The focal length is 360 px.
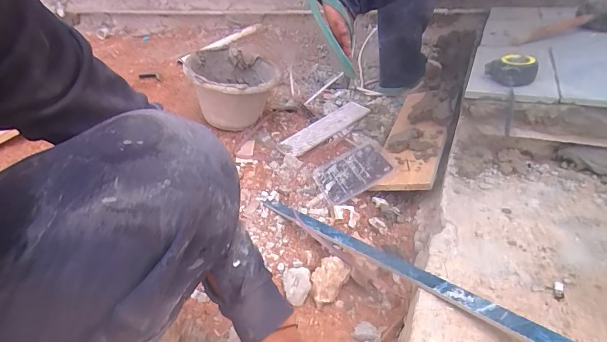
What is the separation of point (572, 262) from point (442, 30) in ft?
3.479

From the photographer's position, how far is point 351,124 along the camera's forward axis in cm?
102.9

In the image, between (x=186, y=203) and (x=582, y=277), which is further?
(x=582, y=277)

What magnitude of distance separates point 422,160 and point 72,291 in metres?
0.701

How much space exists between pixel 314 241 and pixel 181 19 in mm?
1601

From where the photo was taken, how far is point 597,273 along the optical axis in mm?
472

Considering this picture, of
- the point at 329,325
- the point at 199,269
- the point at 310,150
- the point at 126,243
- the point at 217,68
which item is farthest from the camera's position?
the point at 217,68

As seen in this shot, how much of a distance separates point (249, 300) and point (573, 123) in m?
0.614

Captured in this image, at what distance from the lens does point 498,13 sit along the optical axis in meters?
1.072

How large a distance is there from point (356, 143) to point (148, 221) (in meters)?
0.791

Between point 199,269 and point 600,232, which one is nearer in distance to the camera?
point 199,269

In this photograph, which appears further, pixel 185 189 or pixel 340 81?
pixel 340 81

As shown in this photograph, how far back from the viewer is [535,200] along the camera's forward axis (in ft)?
1.984

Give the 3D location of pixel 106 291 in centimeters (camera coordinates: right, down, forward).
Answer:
(-11.5, 7.0, 21.4)

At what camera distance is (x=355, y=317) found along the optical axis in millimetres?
593

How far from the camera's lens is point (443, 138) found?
808 millimetres

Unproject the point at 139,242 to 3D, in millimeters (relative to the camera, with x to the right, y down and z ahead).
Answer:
(-92, 40, 206)

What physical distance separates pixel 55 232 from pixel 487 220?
56.5cm

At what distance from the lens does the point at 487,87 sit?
68.6 cm

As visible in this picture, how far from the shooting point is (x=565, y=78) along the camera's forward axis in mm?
664

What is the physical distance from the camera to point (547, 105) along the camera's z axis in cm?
61.5

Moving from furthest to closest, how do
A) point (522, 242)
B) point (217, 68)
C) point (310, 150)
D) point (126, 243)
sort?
point (217, 68) > point (310, 150) > point (522, 242) > point (126, 243)

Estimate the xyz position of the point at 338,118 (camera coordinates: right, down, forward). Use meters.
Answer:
(0.103, -0.154, 1.062)
